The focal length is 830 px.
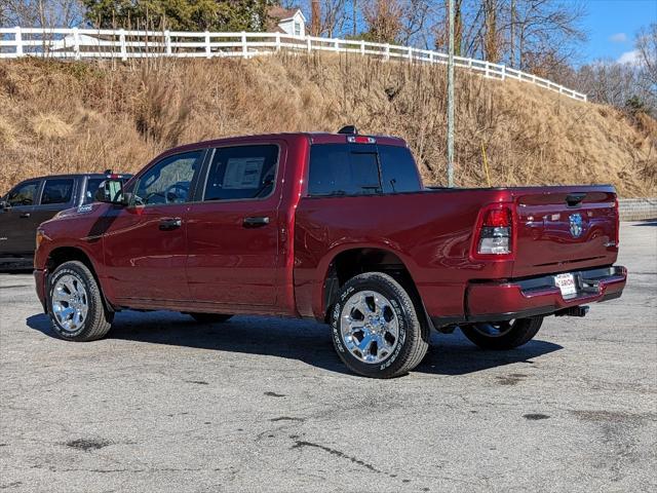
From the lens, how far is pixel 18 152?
85.9ft

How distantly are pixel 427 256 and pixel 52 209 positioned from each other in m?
10.9

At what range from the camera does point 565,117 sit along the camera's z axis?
49.7 m

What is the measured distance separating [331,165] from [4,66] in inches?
1053

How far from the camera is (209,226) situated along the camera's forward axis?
23.5ft

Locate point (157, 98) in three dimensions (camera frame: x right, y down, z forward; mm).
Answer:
(-6364, -5523, 30938)

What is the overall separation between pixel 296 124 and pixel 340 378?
29.0 meters

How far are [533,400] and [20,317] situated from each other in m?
6.64

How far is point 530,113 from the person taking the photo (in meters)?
46.0

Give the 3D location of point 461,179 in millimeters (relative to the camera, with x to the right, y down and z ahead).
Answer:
(6180, -3126, 38625)

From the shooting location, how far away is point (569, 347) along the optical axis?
25.0ft

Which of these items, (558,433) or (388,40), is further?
(388,40)

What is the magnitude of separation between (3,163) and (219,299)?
67.3 ft

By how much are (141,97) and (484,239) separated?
2719 centimetres

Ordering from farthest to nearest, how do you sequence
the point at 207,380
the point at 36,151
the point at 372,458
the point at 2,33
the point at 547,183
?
the point at 547,183 > the point at 2,33 > the point at 36,151 > the point at 207,380 > the point at 372,458

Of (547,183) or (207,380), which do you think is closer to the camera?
(207,380)

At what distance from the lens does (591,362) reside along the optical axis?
6.95 m

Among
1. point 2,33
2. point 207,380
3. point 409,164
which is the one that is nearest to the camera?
point 207,380

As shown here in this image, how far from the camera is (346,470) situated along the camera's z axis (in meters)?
4.34

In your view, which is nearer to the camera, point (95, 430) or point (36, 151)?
point (95, 430)

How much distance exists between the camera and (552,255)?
6.08 metres

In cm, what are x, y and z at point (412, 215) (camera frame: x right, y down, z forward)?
(61, -23, 607)

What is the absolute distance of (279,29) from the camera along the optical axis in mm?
65938
